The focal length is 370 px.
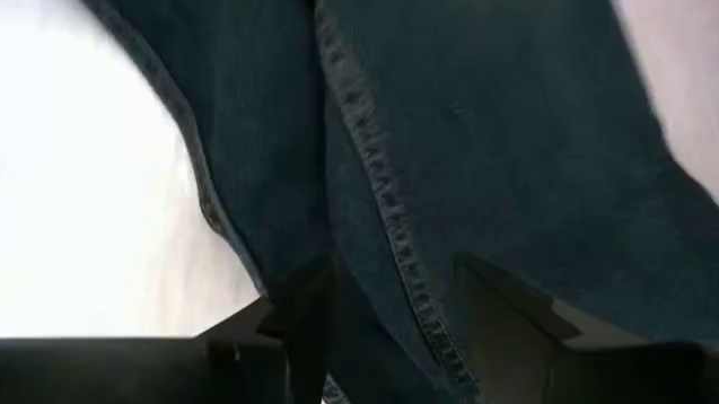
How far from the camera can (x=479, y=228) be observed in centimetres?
20.2

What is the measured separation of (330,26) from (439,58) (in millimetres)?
62

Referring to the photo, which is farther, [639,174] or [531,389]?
[639,174]

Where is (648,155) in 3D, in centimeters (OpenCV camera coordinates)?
(18.2, -3.0, 22.8)

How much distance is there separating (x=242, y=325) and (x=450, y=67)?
0.185 meters

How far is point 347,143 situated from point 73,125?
0.143 m

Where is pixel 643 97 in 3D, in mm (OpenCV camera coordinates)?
(182, -67, 232)

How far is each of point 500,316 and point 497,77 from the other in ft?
0.560

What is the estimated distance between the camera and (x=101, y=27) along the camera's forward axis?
19.3cm

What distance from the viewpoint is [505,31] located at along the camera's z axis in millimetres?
211

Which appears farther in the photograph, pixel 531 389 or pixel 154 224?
pixel 154 224

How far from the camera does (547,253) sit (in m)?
0.209

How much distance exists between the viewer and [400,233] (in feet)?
0.617

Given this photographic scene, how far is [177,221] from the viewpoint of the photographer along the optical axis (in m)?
0.190

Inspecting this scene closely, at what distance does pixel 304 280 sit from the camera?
8.1cm

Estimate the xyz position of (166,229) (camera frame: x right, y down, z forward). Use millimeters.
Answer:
(-100, 14, 189)

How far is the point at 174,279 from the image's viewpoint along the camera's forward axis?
0.187 meters

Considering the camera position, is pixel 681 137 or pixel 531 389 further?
pixel 681 137

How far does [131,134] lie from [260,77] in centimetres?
7.7

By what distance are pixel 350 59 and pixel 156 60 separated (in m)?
0.098

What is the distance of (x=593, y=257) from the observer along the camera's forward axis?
0.214 metres
